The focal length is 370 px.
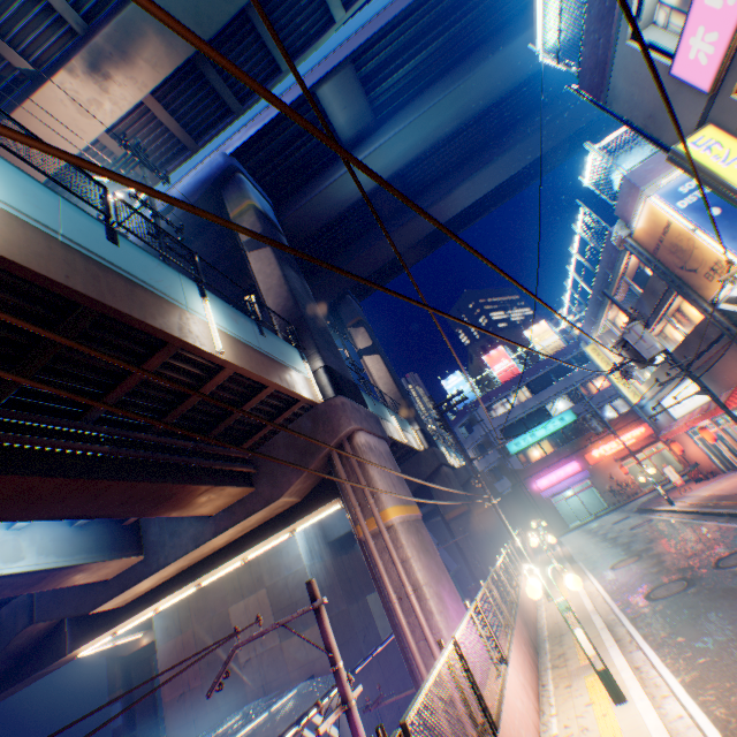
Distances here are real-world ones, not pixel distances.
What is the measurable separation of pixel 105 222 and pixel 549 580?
2234 cm

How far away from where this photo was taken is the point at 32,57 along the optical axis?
1418 centimetres

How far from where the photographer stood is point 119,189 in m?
19.2

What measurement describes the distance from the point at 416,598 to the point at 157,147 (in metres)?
22.6

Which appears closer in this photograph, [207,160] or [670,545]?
[670,545]

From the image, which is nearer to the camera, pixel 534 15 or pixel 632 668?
pixel 632 668

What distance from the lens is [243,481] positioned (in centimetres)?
1277

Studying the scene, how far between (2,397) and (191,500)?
238 inches

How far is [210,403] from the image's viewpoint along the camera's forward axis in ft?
36.0

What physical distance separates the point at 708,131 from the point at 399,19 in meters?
17.6

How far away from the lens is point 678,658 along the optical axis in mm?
7254

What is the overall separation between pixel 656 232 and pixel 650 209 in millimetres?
1075

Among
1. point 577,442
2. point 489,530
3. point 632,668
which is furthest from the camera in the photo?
point 577,442

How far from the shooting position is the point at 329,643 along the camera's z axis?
6.46m

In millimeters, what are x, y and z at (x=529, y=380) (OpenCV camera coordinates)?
(18296, 1377, 41969)

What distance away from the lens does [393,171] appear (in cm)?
2428

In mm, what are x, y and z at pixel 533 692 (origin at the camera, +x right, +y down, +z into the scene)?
(3479, 6824, 7758)

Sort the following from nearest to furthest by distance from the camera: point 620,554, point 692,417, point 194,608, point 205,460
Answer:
point 205,460, point 620,554, point 692,417, point 194,608

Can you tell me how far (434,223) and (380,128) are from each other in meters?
24.8

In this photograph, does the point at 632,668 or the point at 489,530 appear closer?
the point at 632,668

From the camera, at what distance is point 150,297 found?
7.94 meters

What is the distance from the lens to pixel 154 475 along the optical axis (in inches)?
385

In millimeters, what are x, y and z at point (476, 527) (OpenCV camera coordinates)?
(6784, 10049, 23219)
